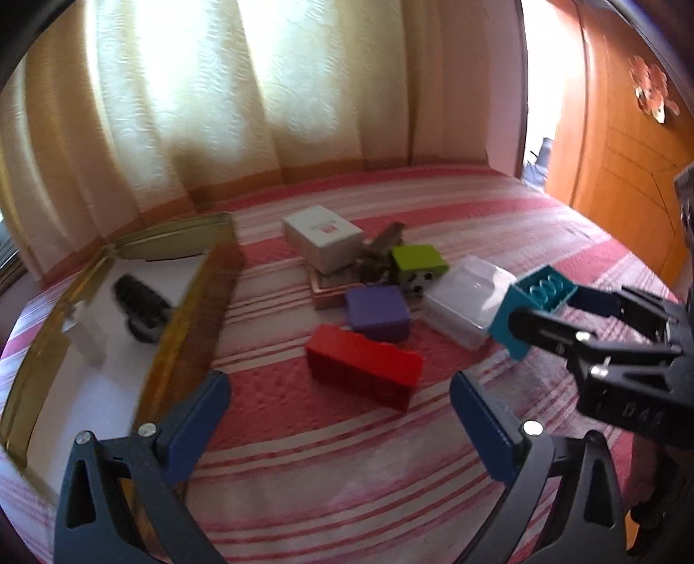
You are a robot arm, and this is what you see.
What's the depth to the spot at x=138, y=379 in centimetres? roughly 15.0 cm
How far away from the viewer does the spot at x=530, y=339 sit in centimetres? roughly 11.1 cm
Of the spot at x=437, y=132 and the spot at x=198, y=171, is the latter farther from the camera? no
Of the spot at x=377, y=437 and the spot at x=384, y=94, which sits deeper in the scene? the spot at x=384, y=94
